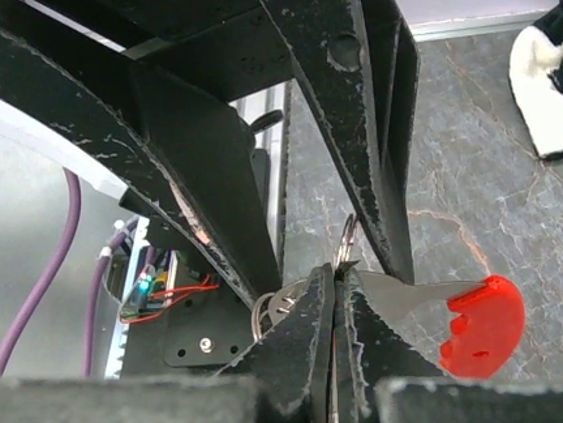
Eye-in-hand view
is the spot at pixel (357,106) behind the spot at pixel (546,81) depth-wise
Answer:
No
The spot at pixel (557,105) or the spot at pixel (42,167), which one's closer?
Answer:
The spot at pixel (557,105)
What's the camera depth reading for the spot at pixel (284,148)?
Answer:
~51.7cm
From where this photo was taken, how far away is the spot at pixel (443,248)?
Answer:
~42.9cm
